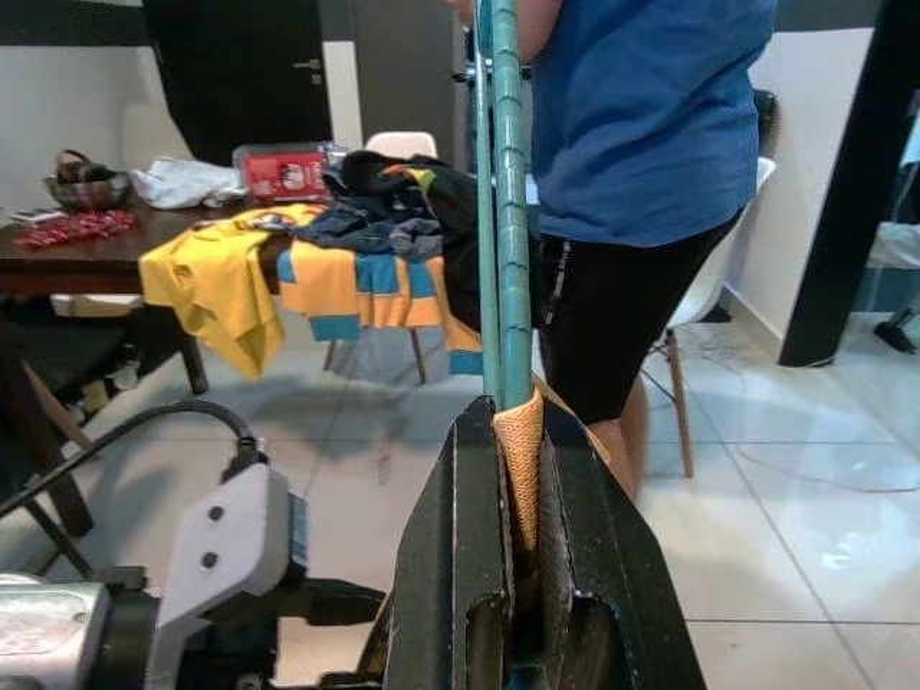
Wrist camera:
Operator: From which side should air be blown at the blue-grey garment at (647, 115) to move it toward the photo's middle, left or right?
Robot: right
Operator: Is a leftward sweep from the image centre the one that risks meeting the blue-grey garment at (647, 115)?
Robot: no
